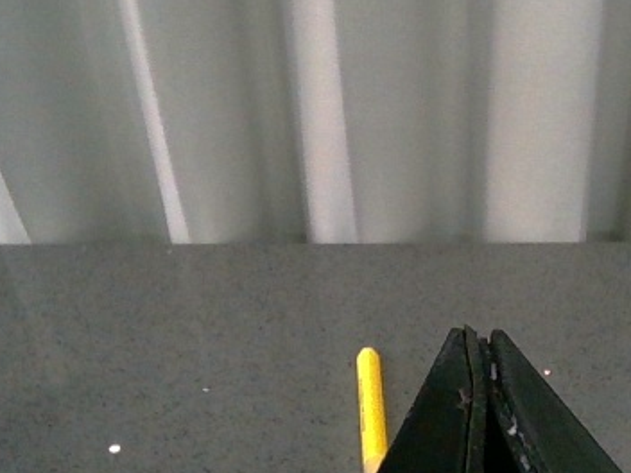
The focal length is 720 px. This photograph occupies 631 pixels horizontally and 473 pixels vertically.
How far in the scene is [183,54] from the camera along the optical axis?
58.2 centimetres

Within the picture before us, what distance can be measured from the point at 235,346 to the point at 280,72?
0.232 metres

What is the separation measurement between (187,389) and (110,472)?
7.4cm

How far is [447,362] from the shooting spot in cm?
8.9

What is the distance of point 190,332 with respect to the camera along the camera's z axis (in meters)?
0.569

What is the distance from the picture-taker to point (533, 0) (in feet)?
1.695

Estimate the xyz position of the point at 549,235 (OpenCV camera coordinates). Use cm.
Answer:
(21.6, -0.1, 64.2)

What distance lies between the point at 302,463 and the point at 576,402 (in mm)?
184

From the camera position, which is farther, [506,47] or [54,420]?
[506,47]

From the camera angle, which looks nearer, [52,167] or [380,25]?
[380,25]

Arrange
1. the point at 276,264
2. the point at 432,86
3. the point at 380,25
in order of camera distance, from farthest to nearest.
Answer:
the point at 276,264, the point at 432,86, the point at 380,25

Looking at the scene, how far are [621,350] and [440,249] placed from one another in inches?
7.28

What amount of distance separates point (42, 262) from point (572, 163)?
476 millimetres

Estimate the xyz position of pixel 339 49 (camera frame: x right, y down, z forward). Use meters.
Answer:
(0.019, -0.144, 0.542)

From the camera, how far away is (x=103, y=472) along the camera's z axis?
46.4 centimetres

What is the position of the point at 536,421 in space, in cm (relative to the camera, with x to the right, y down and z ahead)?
(2.4, 2.0, 7.6)

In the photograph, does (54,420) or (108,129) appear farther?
(108,129)

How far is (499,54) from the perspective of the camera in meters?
0.555

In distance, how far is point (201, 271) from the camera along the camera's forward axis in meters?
0.638

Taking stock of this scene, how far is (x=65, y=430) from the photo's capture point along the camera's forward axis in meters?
0.497

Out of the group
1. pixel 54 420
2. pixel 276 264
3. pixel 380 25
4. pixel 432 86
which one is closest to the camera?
pixel 54 420

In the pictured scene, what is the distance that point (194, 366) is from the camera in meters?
0.536

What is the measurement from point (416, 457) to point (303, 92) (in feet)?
1.733
